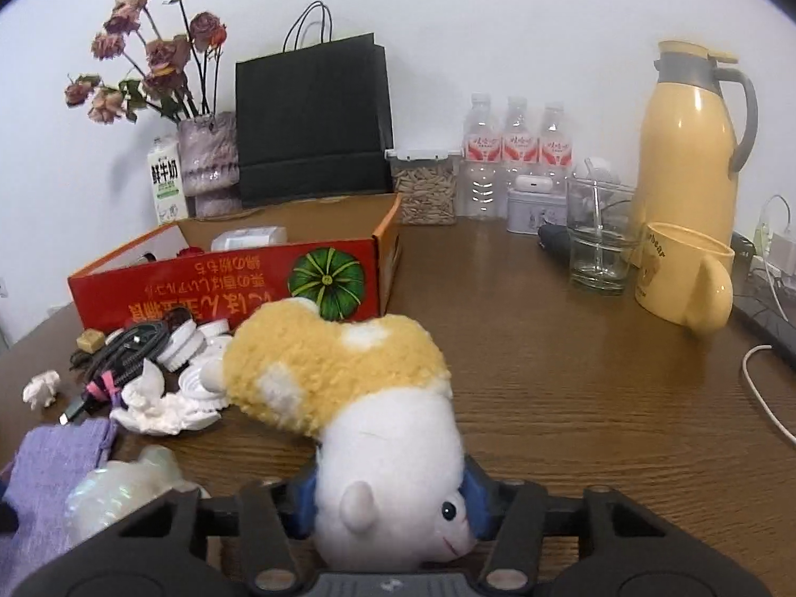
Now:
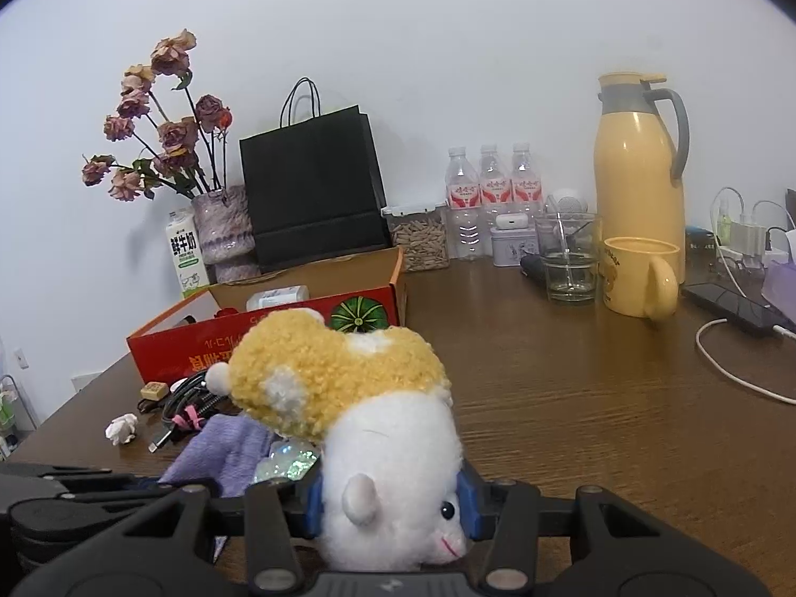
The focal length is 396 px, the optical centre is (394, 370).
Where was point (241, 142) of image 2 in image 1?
[238, 65]
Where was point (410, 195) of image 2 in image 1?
[422, 139]
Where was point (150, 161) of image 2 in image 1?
[138, 83]
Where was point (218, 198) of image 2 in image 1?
[205, 124]
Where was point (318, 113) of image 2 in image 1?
[328, 39]
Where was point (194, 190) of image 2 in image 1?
[180, 114]
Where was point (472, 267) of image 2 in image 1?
[482, 229]
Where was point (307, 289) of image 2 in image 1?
[284, 232]
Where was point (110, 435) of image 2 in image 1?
[27, 397]
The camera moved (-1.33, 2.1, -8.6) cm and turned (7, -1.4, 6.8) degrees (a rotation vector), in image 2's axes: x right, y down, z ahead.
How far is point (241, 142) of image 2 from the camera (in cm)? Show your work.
Same point in image 1: (238, 65)
Lens distortion: too large to triangulate
Depth by eye ≈ 62.9 cm
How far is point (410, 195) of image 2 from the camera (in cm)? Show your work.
Same point in image 1: (422, 139)
Lens distortion: too large to triangulate
Depth by eye ≈ 74.0 cm
